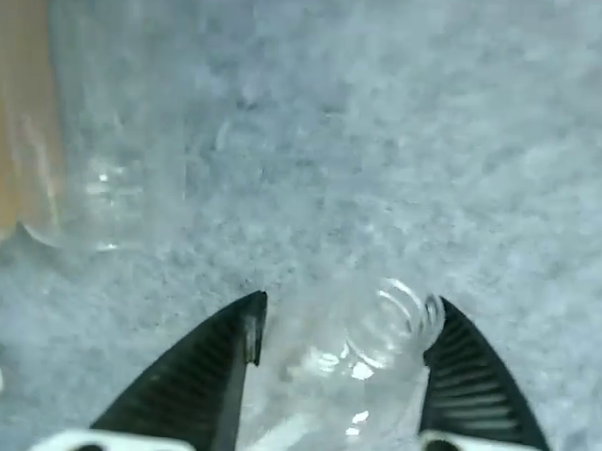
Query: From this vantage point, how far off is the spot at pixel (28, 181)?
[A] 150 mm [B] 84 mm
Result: A
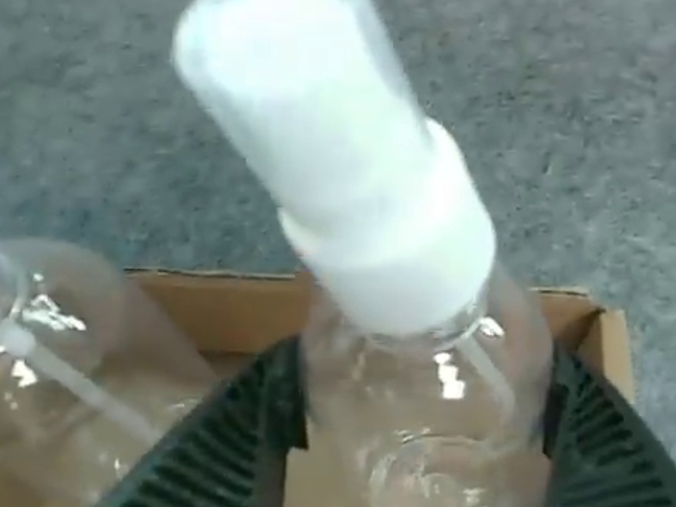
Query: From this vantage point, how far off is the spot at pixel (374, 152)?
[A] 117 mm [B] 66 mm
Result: B
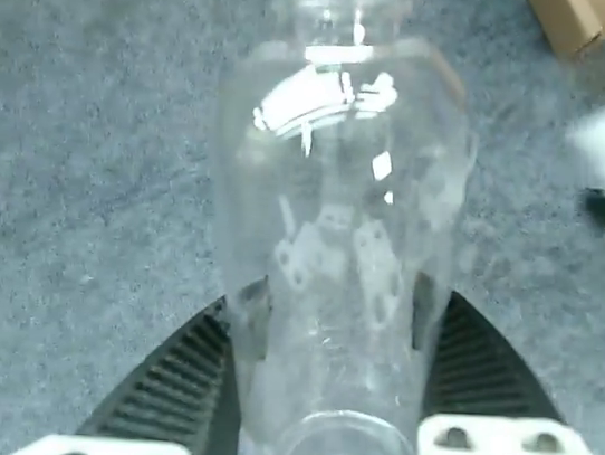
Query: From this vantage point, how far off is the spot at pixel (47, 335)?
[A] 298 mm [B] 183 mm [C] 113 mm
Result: A
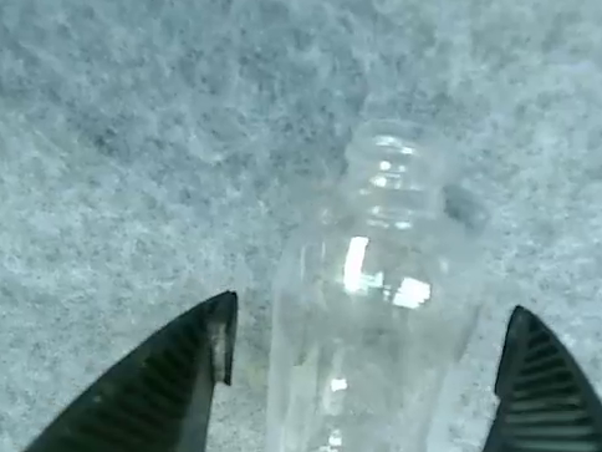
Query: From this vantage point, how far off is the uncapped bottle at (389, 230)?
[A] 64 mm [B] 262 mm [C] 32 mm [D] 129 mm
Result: D
